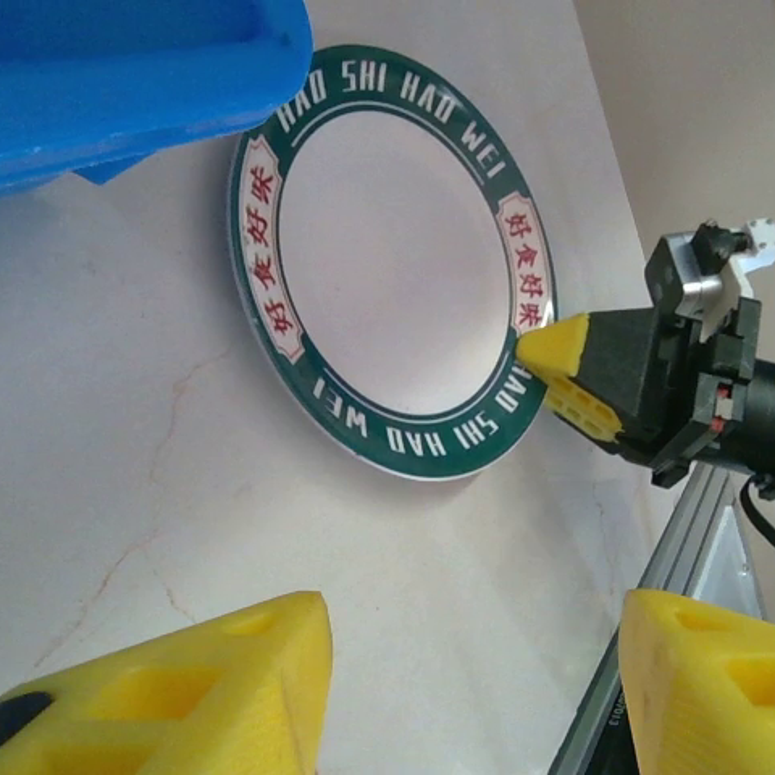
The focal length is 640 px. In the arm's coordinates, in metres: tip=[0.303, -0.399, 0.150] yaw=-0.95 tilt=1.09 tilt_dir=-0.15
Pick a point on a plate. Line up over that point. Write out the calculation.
Plate: pixel (393, 267)
Going straight down, the gripper lands at: (90, 589)
Gap right in the image ~ 0.102 m
Gap up in the image ~ 0.127 m
Image right, in the arm's axes = (cos(yaw), sin(yaw)) = (cos(-0.95), sin(-0.95)) = (0.582, -0.813)
Image up, in the arm's axes = (-sin(yaw), cos(yaw)) = (0.813, 0.582)
Move = gap right * image right + gap up * image up = 0.102 * (0.582, -0.813) + 0.127 * (0.813, 0.582) = (0.163, -0.009) m
New position = tip + move = (0.303, -0.399) + (0.163, -0.009) = (0.466, -0.408) m
Distance to move = sqrt(0.163**2 + (-0.009)**2) = 0.163 m
Lined up to begin with (within 0.02 m)? 0.163 >= 0.02, so no
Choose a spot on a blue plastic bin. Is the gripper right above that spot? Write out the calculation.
Blue plastic bin: pixel (84, 87)
Going straight down, the gripper lands at: (90, 589)
Gap right in the image ~ -0.051 m
Gap up in the image ~ 0.076 m
Image right, in the arm's axes = (cos(yaw), sin(yaw)) = (cos(-0.95), sin(-0.95)) = (0.582, -0.813)
Image up, in the arm's axes = (-sin(yaw), cos(yaw)) = (0.813, 0.582)
Move = gap right * image right + gap up * image up = -0.051 * (0.582, -0.813) + 0.076 * (0.813, 0.582) = (0.032, 0.086) m
New position = tip + move = (0.303, -0.399) + (0.032, 0.086) = (0.335, -0.313) m
Distance to move = sqrt(0.032**2 + 0.086**2) = 0.092 m
Lined up (within 0.02 m)? 0.092 >= 0.02, so no
